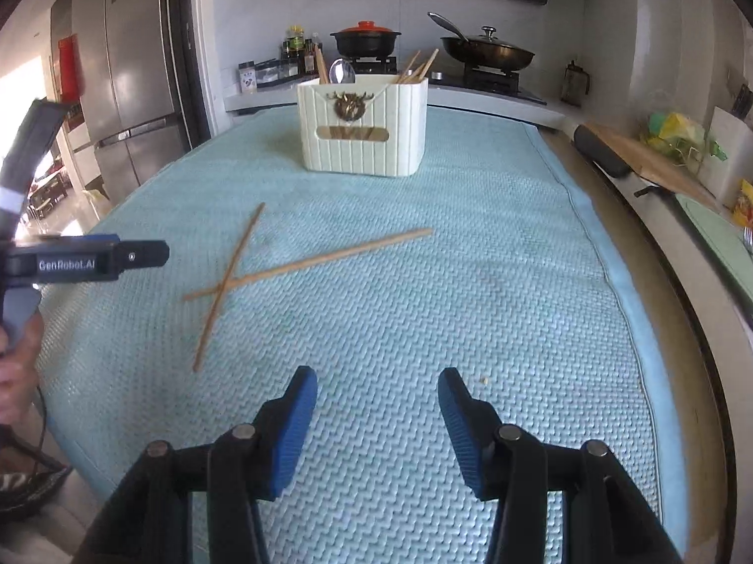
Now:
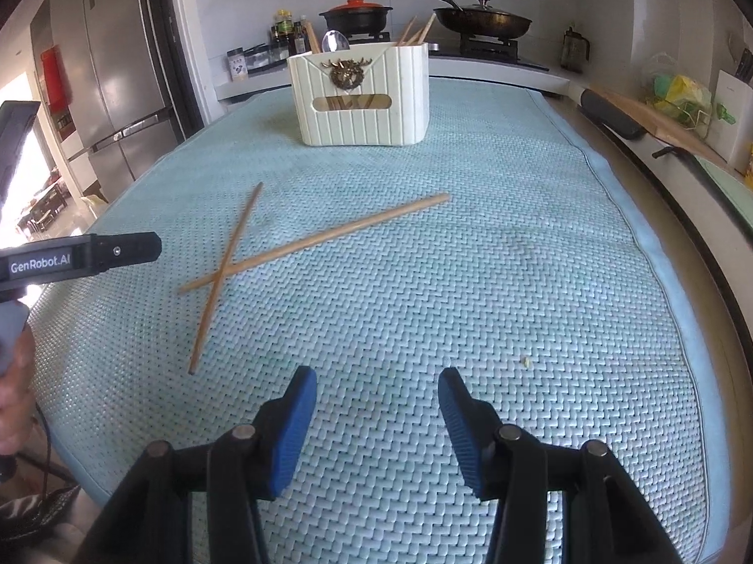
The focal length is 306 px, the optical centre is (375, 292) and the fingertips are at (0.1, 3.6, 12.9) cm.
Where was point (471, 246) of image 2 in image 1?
[447, 277]
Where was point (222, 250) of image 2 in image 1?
[225, 264]
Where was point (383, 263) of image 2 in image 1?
[367, 288]
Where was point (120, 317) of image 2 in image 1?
[126, 315]
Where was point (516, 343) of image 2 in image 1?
[478, 365]
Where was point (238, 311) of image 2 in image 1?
[238, 321]
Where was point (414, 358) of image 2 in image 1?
[387, 371]
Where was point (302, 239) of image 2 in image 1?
[298, 261]
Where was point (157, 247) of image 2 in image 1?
[165, 255]
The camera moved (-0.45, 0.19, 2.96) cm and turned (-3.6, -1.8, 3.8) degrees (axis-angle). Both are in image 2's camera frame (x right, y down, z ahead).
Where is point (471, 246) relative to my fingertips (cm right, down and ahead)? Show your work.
Match in image 1: (447, 277)
Lens distortion: too large to triangulate
Depth by eye ~ 21.6 cm
Right of the camera ~ 7.0 cm
Down from the camera ~ -3.4 cm
Offset = (right, down, depth) - fingertips = (7.0, -3.4, 21.6) - (0.1, 3.6, 12.9) = (6.9, -7.0, 8.7) cm
Between the fingers? no
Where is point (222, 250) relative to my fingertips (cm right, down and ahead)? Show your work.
Match in image 1: (225, 264)
Lens distortion: large, but it has little effect on this depth
Corrected for the turn = (225, 264) rotated by (3.6, 1.8, -3.8) degrees = (234, 255)
Parallax in x = 234 - 222 = 12 px
Pixels from centre = 234 - 375 = -141 px
Depth = (focal length * move right - pixels from centre * move ahead) / parallax = (306 * (-0.45) - (-141) * 2.96) / 12 = (-137.7 - (-417.36)) / 12 = 279.66 / 12 = 23.3 cm
Right of the camera ~ -12.9 cm
Down from the camera ~ -3.5 cm
Offset = (right, down, depth) - fingertips = (-12.9, -3.5, 23.3) - (0.1, 3.6, 12.9) = (-13.0, -7.1, 10.4) cm
Between the fingers? no
